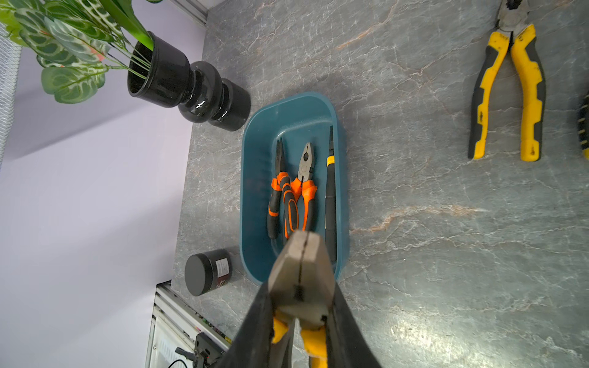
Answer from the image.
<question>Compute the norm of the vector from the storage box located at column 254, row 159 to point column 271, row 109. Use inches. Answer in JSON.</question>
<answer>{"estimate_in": 3.1}</answer>
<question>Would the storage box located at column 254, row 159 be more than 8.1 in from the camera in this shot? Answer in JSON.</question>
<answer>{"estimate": true}</answer>
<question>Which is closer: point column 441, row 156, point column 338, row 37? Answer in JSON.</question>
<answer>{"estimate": "point column 441, row 156"}</answer>
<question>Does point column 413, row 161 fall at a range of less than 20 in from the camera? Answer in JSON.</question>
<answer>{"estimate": true}</answer>
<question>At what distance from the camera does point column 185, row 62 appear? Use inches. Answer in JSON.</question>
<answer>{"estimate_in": 12.6}</answer>
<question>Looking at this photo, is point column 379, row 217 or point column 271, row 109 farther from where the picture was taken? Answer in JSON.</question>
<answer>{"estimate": "point column 271, row 109"}</answer>
